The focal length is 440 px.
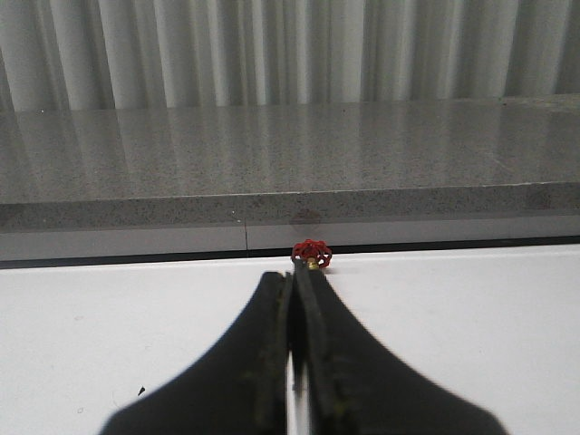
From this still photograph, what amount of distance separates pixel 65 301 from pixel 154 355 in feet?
0.553

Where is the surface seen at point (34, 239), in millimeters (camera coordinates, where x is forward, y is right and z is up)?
(613, -350, -58)

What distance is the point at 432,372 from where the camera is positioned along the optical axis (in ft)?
1.366

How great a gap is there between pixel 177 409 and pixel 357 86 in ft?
3.540

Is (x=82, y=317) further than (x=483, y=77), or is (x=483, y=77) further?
(x=483, y=77)

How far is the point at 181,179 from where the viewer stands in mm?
652

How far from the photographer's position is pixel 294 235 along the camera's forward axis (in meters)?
0.617

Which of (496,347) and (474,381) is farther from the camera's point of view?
(496,347)

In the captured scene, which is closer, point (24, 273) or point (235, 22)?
point (24, 273)

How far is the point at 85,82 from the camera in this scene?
1162 mm

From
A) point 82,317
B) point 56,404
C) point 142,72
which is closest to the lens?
point 56,404

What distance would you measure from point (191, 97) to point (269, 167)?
57.2 cm

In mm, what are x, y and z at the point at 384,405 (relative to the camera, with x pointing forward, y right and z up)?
(63, 13, -29)

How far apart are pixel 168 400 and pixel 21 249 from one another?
0.663 m

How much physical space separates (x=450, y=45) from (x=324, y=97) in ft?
1.043

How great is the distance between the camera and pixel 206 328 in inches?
19.20

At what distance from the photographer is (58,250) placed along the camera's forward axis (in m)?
0.622

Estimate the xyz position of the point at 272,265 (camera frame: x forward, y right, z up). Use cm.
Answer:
(60.2, -2.5, -9.3)

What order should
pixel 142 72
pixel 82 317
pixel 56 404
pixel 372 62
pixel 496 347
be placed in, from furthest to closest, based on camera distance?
pixel 142 72, pixel 372 62, pixel 82 317, pixel 496 347, pixel 56 404

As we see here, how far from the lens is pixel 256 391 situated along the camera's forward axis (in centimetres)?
6.6

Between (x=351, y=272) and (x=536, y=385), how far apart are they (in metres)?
0.242

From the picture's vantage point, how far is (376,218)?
0.606 meters

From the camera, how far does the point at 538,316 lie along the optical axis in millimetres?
480
